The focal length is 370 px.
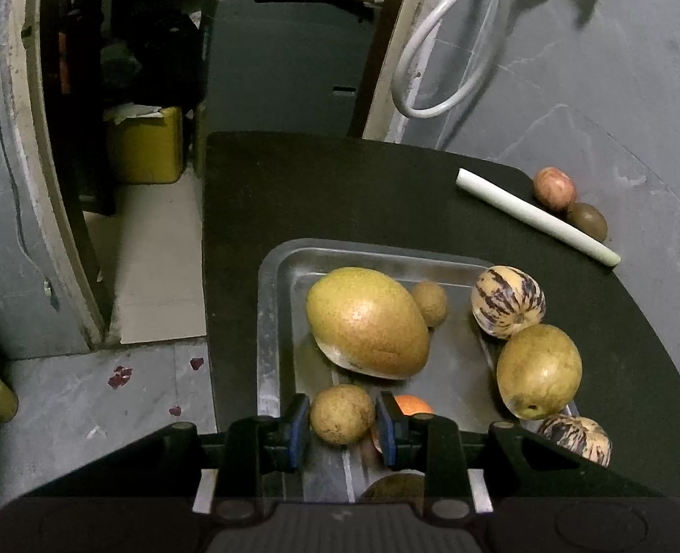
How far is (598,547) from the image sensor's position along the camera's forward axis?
3.5 cm

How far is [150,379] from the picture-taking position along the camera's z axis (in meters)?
0.916

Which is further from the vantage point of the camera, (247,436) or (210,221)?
(210,221)

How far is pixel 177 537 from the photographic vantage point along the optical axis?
0.143 ft

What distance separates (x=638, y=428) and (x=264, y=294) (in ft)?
1.086

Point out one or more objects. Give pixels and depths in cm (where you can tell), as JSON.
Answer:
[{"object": "dark green fruit", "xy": [587, 221], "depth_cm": 39.3}, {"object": "big brown oval fruit", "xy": [367, 322], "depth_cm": 17.6}, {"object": "reddish fruit", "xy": [554, 188], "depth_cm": 43.3}, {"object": "white cable", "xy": [402, 76]}, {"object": "metal tray", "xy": [268, 317], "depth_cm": 20.7}, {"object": "white tube", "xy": [535, 216], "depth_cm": 38.6}]

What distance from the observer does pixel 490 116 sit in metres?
0.610

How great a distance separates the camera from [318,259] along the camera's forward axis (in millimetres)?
257

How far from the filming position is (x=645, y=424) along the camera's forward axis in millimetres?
227

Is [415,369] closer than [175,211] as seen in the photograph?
Yes

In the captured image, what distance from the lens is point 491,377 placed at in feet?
0.754

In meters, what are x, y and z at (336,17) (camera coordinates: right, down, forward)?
(-0.011, -0.717, 0.826)

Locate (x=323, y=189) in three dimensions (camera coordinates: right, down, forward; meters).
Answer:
(-0.016, -0.083, 0.341)

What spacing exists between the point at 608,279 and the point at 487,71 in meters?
0.458

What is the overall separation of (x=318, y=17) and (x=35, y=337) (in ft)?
3.944

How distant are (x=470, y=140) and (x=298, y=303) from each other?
0.598 meters

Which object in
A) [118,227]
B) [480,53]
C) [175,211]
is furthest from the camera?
[175,211]

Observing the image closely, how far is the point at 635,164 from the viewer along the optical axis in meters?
0.351
